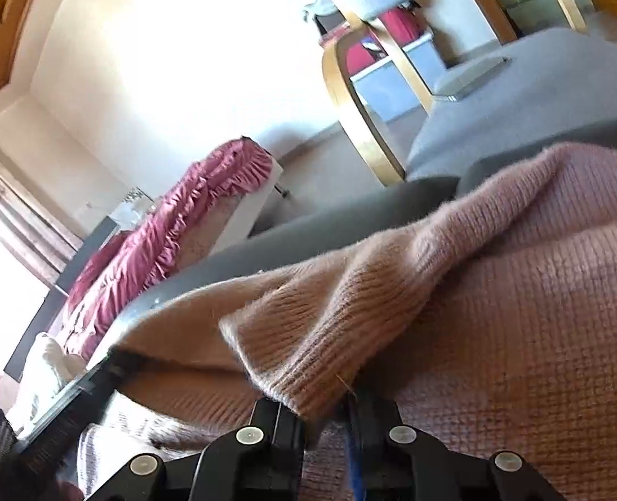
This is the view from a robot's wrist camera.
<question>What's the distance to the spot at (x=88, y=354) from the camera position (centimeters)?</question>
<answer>Around 103.4 centimeters</answer>
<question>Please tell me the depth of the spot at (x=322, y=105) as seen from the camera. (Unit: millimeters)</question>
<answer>Around 2454 millimeters</answer>
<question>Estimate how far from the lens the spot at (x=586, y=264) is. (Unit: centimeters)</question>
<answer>Around 9.8 centimeters</answer>
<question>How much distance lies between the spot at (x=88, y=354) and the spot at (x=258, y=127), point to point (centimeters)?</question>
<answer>Around 221.7 centimeters</answer>
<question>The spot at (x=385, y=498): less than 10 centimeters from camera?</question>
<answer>Yep</answer>
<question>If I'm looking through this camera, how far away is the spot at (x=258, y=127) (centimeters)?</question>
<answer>Around 271.7 centimeters</answer>
